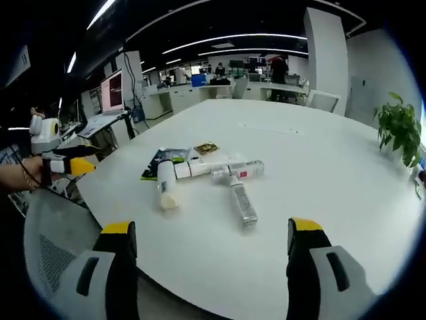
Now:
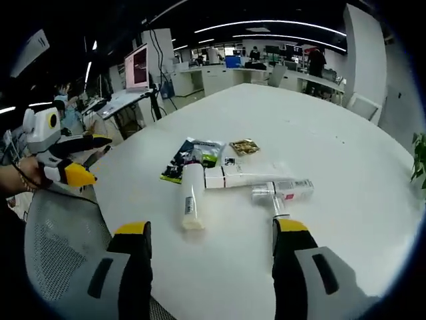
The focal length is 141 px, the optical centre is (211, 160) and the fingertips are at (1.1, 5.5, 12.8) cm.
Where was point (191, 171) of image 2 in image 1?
[164, 166]
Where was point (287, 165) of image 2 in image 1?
[242, 155]
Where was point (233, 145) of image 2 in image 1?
[197, 148]
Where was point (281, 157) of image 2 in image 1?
[237, 150]
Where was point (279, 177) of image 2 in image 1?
[234, 162]
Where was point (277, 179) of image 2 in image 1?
[232, 163]
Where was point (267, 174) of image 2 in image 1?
[223, 162]
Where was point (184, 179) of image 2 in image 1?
[159, 173]
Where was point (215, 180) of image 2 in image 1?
[183, 171]
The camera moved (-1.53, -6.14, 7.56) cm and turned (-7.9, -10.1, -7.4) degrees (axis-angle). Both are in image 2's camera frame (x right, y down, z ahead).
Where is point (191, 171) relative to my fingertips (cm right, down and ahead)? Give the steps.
Same point in image 1: (164, 166)
Lens distortion: small
Without the rotation = (164, 166) rotated by (7.9, 10.1, 7.4) degrees = (191, 142)
Shift in y = 142 − 171 = -29 px
Pixels from centre = 142 − 160 = -18 px
Depth = (focal length × move down − pixels from centre × move ahead) ÷ shift = (141 × (-6.14) − (-18) × 7.56) ÷ (-29) = (-865.74 − (-136.08)) ÷ (-29) = -729.66 ÷ (-29) = 25.2 cm
Right of the camera = (x − centre x) × depth ÷ focal length = (191 − 211) × 25.2 ÷ 141 = -3.6 cm
Down from the camera = (y − centre y) × depth ÷ focal length = (171 − 160) × 25.2 ÷ 141 = 2.0 cm
From the fingertips = (right, down, depth) − fingertips = (-3.6, 2.0, 25.2) − (1.1, 5.5, 12.8) = (-4.7, -3.5, 12.4) cm
Would the fingertips close on that exact spot? no
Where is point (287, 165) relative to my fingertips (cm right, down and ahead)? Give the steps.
Same point in image 1: (242, 155)
Lens distortion: small
Without the rotation = (242, 155) rotated by (7.9, 10.1, 7.4) degrees = (272, 140)
Shift in y = 140 − 165 = -25 px
Pixels from centre = 140 − 160 = -20 px
Depth = (focal length × move down − pixels from centre × move ahead) ÷ shift = (141 × (-6.14) − (-20) × 7.56) ÷ (-25) = (-865.74 − (-151.2)) ÷ (-25) = -714.54 ÷ (-25) = 28.6 cm
Right of the camera ≈ 17.3 cm
Down from the camera ≈ 1.2 cm
From the fingertips = (right, down, depth) − fingertips = (17.3, 1.2, 28.6) − (1.1, 5.5, 12.8) = (16.2, -4.3, 15.8) cm
Would the fingertips close on that exact spot? no
